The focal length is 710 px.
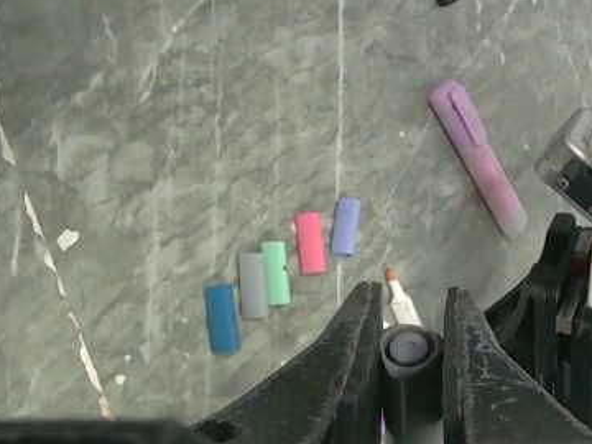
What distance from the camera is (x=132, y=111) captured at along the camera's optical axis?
0.321 m

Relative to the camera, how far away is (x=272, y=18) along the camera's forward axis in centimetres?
37.0

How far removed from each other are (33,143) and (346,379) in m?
0.233

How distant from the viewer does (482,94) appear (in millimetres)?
475

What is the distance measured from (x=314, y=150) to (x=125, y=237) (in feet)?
0.367

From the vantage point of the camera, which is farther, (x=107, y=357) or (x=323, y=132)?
(x=323, y=132)

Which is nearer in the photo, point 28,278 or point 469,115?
point 28,278

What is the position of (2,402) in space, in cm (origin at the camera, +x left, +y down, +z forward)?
(10.2, 6.5, 28.2)

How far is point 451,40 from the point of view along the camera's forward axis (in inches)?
18.08

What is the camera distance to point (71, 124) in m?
0.305

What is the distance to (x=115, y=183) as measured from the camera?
0.314 m

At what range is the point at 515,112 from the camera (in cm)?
49.9

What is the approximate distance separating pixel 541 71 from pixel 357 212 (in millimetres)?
243

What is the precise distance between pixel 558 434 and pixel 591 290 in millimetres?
248

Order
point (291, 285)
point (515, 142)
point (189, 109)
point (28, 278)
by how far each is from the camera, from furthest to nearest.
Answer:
1. point (515, 142)
2. point (291, 285)
3. point (189, 109)
4. point (28, 278)

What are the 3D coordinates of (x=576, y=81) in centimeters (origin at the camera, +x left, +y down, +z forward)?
(-23.3, -11.8, 55.9)

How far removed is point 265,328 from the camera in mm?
353

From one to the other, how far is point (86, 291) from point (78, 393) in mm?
39

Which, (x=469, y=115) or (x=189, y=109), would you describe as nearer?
(x=189, y=109)

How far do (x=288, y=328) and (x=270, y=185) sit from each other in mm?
71

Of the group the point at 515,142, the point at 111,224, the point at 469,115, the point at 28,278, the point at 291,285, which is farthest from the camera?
the point at 515,142

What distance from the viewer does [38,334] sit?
0.292 meters

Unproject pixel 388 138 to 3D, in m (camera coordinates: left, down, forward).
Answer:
(-0.055, -0.049, 0.415)
